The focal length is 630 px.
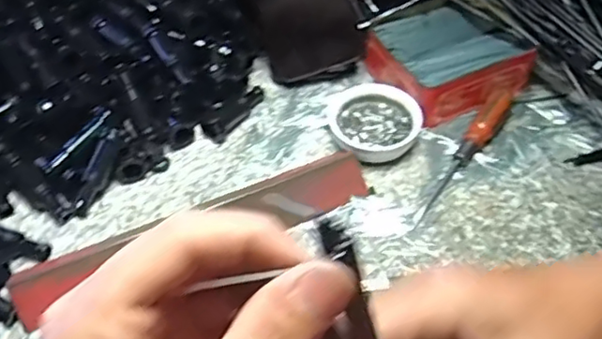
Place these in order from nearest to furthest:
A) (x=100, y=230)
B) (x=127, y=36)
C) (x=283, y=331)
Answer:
(x=283, y=331) < (x=100, y=230) < (x=127, y=36)

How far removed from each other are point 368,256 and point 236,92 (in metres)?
0.195

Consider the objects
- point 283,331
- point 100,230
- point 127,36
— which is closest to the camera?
point 283,331

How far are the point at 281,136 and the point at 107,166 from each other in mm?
145

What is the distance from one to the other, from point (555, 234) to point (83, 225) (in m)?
0.356

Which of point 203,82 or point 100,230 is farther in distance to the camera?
point 203,82

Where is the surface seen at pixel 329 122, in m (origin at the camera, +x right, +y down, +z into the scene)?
(0.024, -0.039, 0.522)

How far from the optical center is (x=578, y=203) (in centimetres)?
48.7

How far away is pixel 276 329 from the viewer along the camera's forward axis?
0.166m

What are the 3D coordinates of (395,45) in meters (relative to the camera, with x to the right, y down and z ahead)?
(0.083, -0.109, 0.552)

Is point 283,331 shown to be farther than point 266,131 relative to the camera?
No

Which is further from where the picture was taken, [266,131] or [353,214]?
[266,131]

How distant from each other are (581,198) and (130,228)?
1.151ft

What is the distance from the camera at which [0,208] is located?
480 millimetres

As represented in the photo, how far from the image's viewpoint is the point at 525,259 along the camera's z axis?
453 mm

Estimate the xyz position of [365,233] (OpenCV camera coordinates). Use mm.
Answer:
(48, 48, 470)

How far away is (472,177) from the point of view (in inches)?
19.85

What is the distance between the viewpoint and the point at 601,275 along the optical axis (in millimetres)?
275

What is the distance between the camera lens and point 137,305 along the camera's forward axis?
6.56 inches

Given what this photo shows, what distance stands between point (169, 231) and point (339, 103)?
0.381 metres

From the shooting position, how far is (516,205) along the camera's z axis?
0.487 m

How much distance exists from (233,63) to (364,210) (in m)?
0.183

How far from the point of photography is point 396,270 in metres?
0.451
